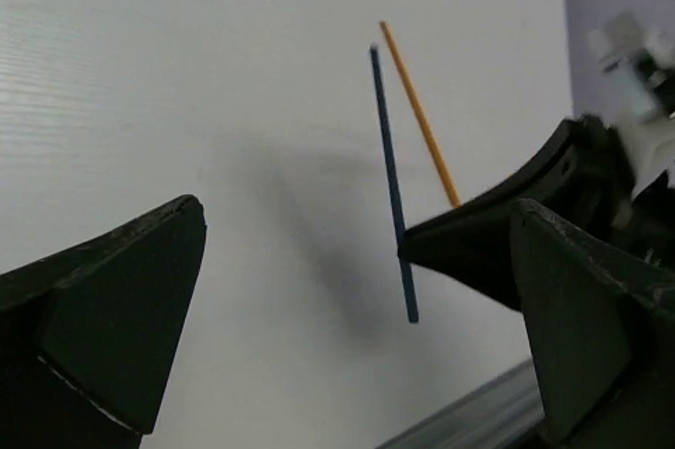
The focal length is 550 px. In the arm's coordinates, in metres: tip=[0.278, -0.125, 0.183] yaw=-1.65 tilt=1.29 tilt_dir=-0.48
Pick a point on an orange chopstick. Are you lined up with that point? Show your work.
Orange chopstick: at (418, 111)
Going straight down, the gripper lands at: (64, 226)
Gap right in the image ≈ 0.286 m
Gap up in the image ≈ 0.116 m
Image right, in the arm's axes = (cos(yaw), sin(yaw)) = (cos(-1.65), sin(-1.65)) = (-0.079, -0.997)
Image up, in the arm's axes = (-sin(yaw), cos(yaw)) = (0.997, -0.079)
Move = gap right × image right + gap up × image up = 0.286 × (-0.079, -0.997) + 0.116 × (0.997, -0.079) = (0.093, -0.294) m
Goal = tip + move = (0.278, -0.125) + (0.093, -0.294) = (0.371, -0.419) m
Distance to move = √(0.093² + (-0.294)²) = 0.308 m
Lined up (within 0.02 m)? 0.308 ≥ 0.02, so no
